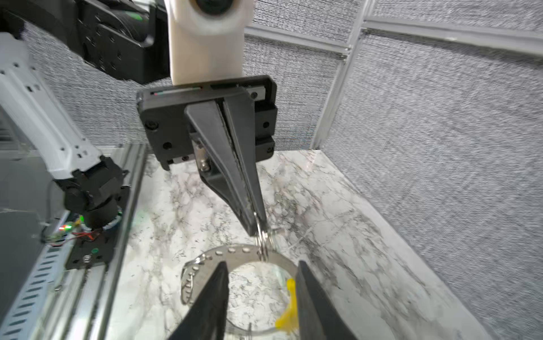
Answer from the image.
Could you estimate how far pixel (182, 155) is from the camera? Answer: It's about 15.4 centimeters away.
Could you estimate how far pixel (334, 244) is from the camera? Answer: It's about 49.6 centimeters away.
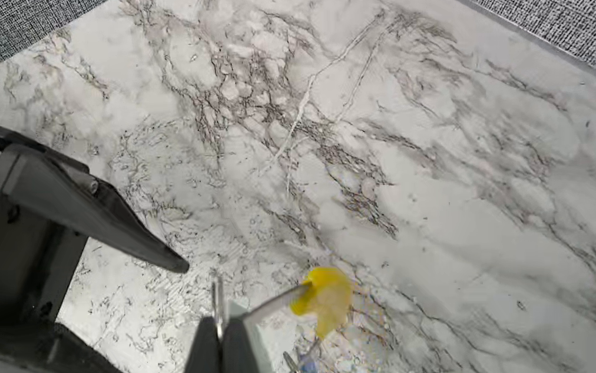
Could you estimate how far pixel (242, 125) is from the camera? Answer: It's about 49.0 centimeters away.
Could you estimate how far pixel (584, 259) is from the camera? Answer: It's about 44.0 centimeters away.
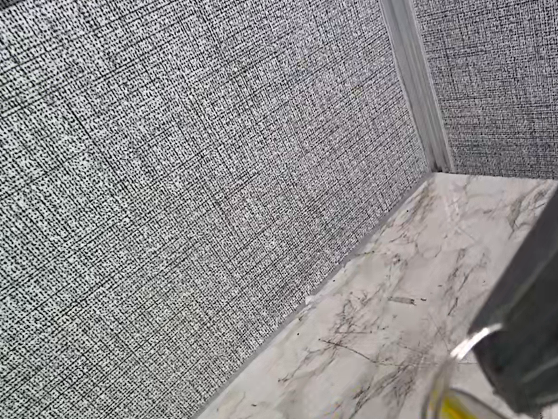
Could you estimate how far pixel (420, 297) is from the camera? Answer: It's about 57.1 centimeters away.
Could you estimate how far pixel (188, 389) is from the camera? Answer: It's about 63.6 centimeters away.
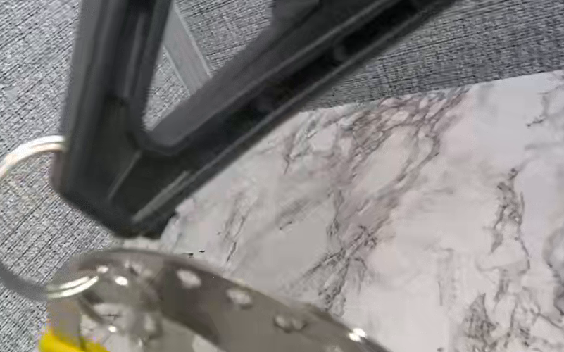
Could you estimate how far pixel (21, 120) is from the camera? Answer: It's about 61.1 centimeters away.
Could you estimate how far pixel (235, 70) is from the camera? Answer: It's about 8.9 centimeters away.
